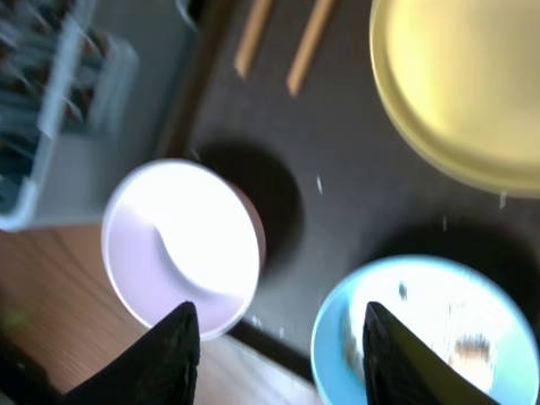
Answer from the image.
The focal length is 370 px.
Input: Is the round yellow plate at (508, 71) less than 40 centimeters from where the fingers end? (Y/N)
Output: Y
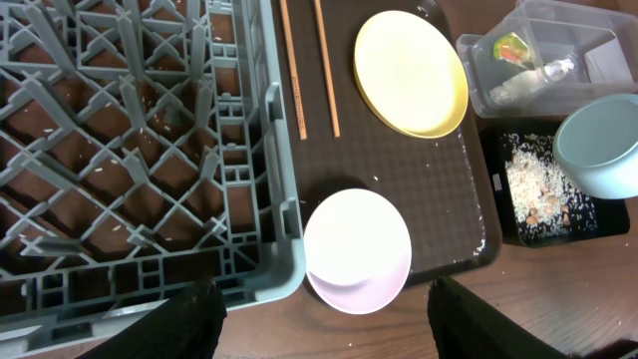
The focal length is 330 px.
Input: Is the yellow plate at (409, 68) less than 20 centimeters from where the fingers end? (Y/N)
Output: N
